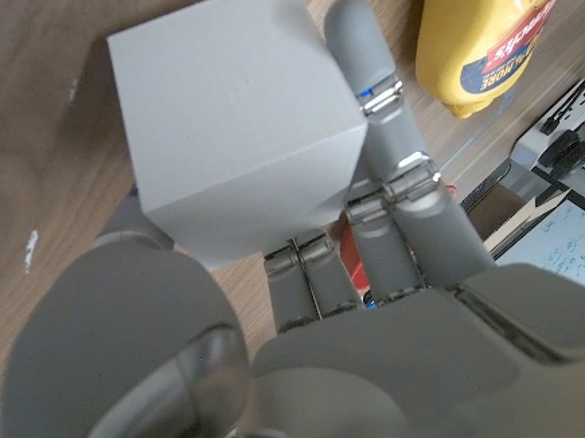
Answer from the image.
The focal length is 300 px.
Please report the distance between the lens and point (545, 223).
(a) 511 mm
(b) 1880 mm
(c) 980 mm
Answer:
(b) 1880 mm
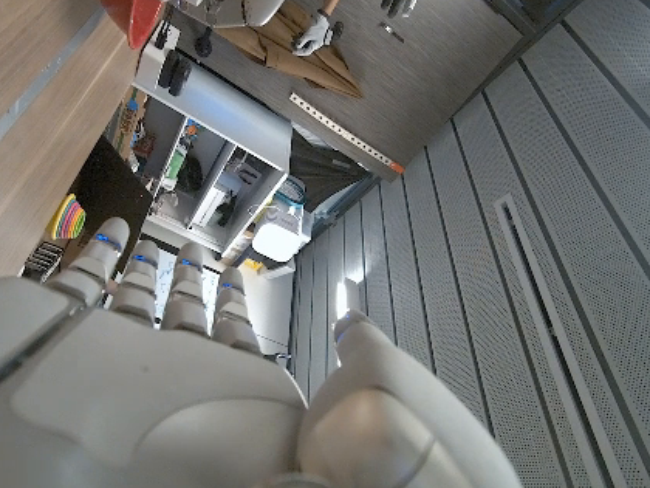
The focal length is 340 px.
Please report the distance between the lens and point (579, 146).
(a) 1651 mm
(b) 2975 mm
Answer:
(a) 1651 mm
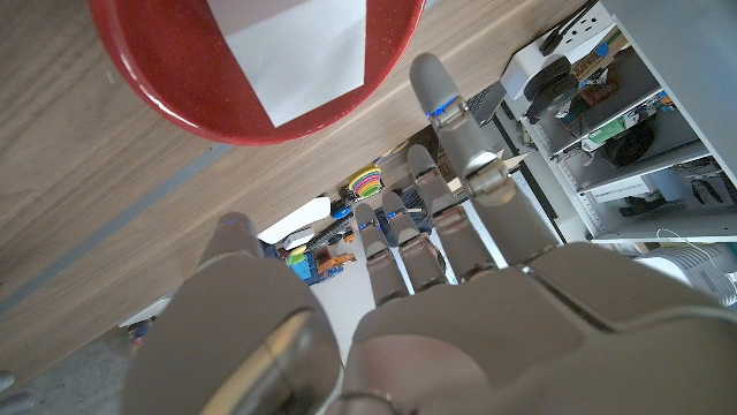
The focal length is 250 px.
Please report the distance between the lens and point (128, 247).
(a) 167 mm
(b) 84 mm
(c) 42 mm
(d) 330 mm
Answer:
(d) 330 mm
